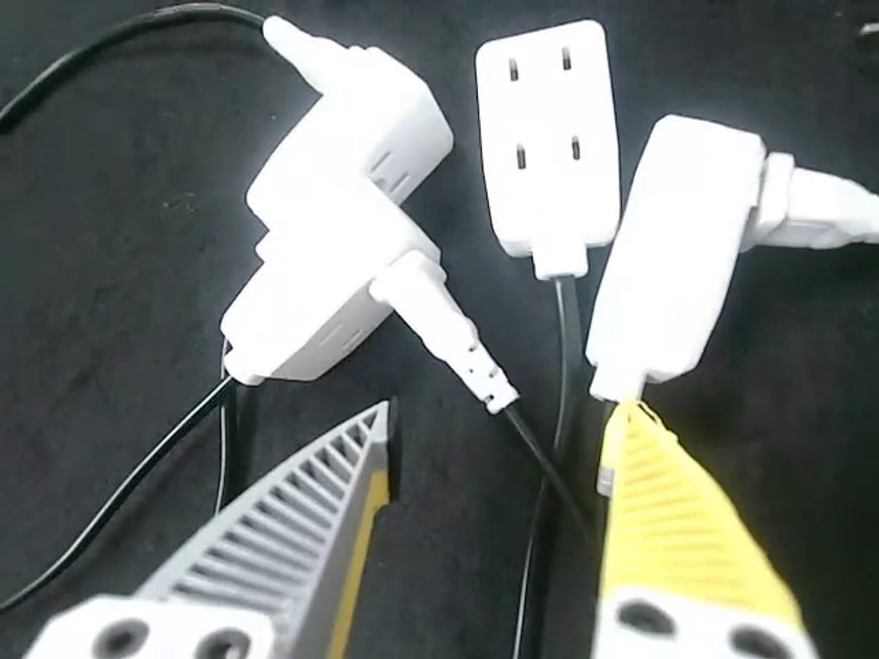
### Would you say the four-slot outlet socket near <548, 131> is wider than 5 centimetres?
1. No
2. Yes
1.

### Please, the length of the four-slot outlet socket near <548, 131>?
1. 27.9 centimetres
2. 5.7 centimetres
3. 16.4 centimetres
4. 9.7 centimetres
2.

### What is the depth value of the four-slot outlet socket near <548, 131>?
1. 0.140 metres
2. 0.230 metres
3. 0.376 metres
1.

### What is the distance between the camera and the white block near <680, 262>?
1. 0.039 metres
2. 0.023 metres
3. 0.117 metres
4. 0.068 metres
3.

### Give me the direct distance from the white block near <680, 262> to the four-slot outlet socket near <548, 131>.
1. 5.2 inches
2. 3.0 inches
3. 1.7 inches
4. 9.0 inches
3.

